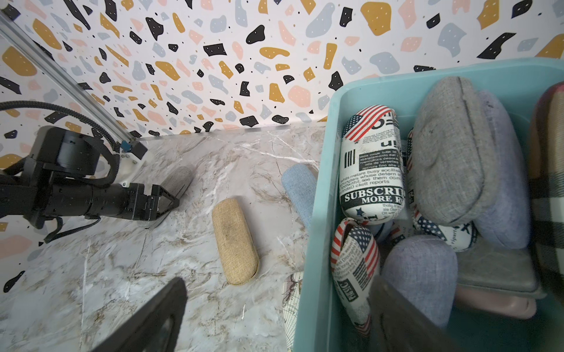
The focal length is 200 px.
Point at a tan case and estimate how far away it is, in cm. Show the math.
Pixel: (235, 240)
Opposite edges: (221, 201), (247, 281)
Size in the image = √((247 − 221)² + (281 − 201)²) = 84 px
Real size ≈ 15.5 cm
Distance from the camera = focal length × real size ÷ size in the image = 200 × 15.5 ÷ 84 = 36.9 cm
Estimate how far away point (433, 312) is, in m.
0.16
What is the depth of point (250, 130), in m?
0.60
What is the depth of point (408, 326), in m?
0.07
